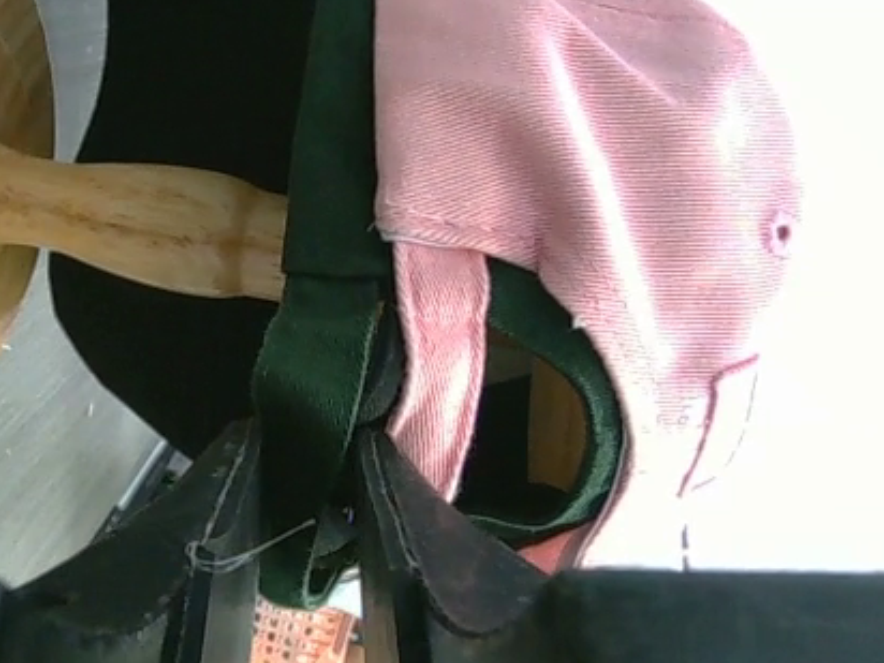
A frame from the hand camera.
**Question:** Is the black cap at pixel (181, 61) currently left of the gripper? (yes/no)
**Answer:** Yes.

**Question:** Is the dark green cap at pixel (331, 104) aligned with the gripper's forward direction to within 10 millimeters? (yes/no)
**Answer:** No.

**Question:** What depth direction, closer to the camera or farther from it, takes the dark green cap at pixel (331, 104) to the black cap at pixel (181, 61)?
**Answer:** Farther.

